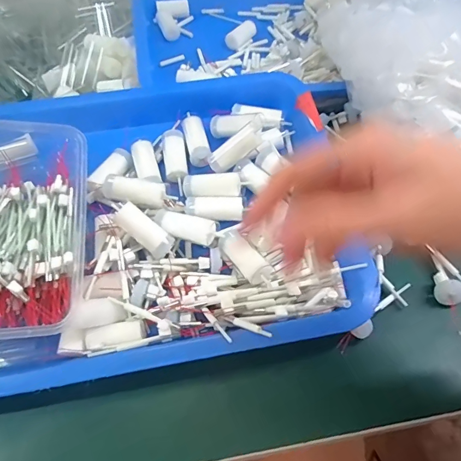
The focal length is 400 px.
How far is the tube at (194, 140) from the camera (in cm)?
37.7
